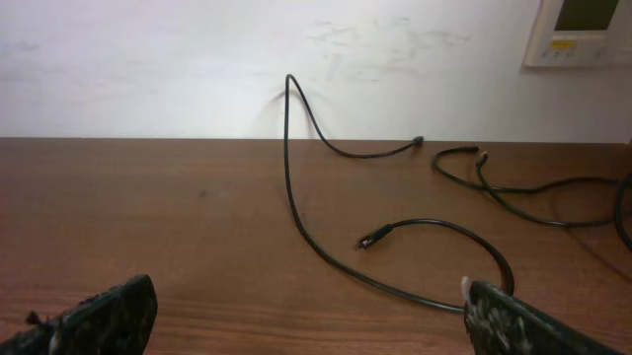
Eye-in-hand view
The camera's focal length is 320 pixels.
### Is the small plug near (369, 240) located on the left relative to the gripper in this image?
no

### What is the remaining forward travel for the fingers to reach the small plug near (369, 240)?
approximately 225 millimeters

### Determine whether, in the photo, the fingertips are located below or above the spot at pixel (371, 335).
above

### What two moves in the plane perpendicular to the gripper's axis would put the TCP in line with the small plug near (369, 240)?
right: 62 millimeters, down: 142 millimeters

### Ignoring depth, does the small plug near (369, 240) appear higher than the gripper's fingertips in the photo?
yes

